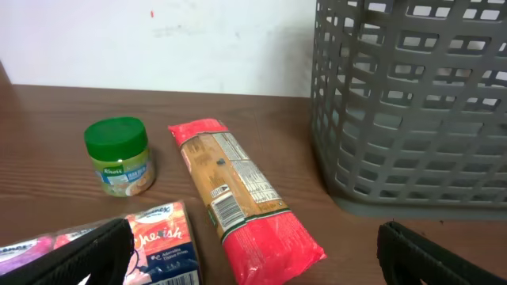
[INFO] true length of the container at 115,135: 9.9 cm
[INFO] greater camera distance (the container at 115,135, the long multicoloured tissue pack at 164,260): The container
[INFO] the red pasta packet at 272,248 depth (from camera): 24.0 cm
